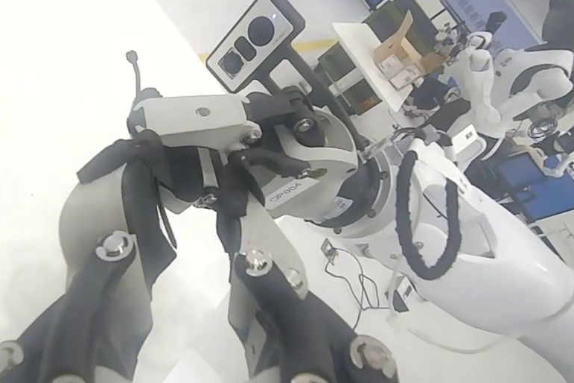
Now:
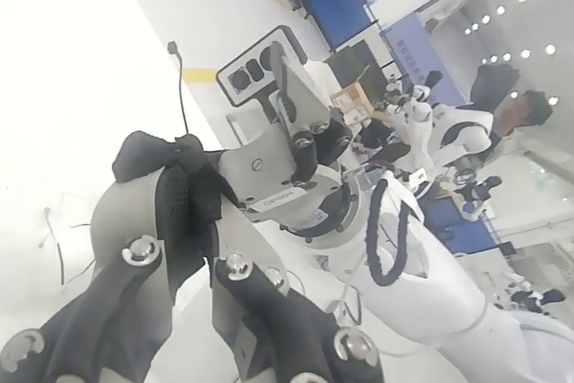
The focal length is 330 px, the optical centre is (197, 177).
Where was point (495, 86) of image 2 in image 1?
out of view
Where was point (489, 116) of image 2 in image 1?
[569, 55]
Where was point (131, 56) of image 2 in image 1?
[145, 47]
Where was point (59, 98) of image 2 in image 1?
[74, 100]
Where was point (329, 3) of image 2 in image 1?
out of view
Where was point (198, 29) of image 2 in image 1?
[222, 10]
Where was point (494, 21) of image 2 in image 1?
out of view
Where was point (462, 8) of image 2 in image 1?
out of view
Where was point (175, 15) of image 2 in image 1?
out of view
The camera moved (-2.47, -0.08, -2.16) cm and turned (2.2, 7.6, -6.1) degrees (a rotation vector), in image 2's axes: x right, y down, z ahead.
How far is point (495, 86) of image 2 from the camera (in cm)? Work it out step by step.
Match in image 1: out of view, so can't triangulate
Estimated depth ≈ 173.4 cm
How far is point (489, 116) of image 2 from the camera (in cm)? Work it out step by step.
Match in image 1: (569, 55)
Lens distortion: small
With the camera's turn undone = (569, 55) rotated by (-2.2, -7.6, 6.1) degrees = (487, 116)
Parallax in x = 487 - 489 = -2 px, too small to triangulate
Estimated depth ≈ 170.5 cm
